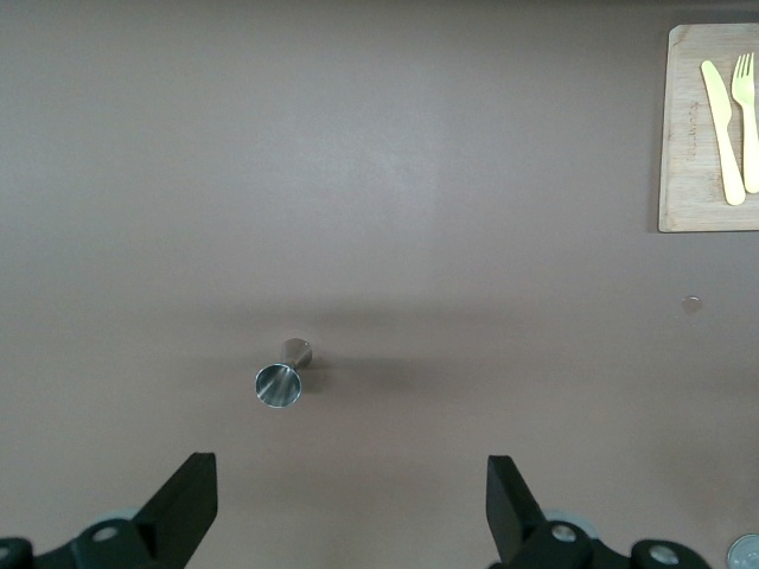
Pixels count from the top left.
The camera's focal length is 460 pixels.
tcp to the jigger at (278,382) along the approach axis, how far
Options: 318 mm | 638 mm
318 mm
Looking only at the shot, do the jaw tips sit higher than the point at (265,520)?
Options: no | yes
yes
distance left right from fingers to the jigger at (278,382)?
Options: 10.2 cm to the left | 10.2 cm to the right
10.2 cm to the left
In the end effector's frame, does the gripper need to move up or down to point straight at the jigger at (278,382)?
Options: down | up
down
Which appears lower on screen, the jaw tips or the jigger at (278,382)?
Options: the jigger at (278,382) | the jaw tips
the jaw tips
